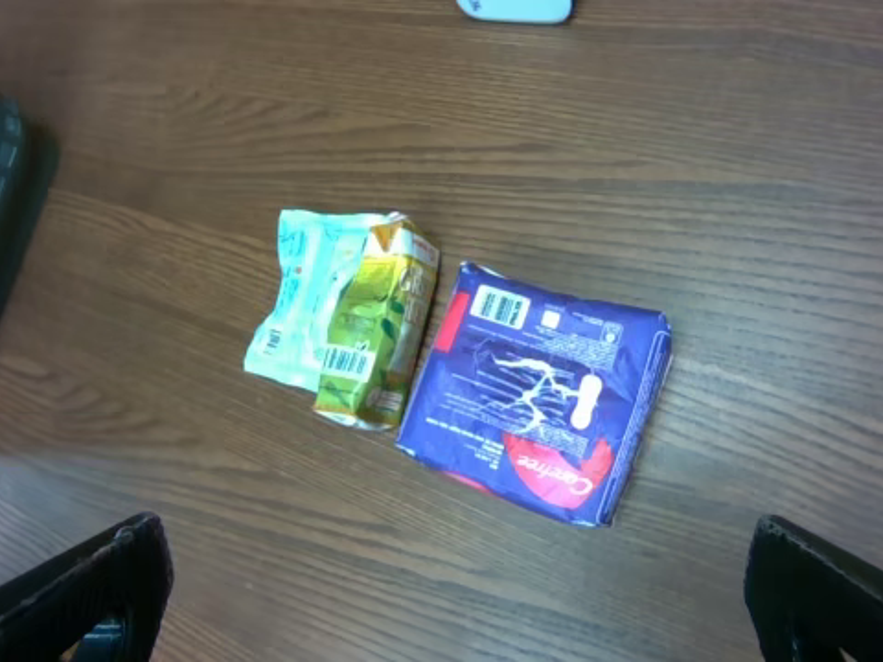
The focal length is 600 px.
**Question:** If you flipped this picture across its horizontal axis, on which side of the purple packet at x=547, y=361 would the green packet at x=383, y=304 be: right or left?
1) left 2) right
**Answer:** 1) left

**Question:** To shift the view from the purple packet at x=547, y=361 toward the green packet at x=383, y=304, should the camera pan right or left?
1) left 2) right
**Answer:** 1) left

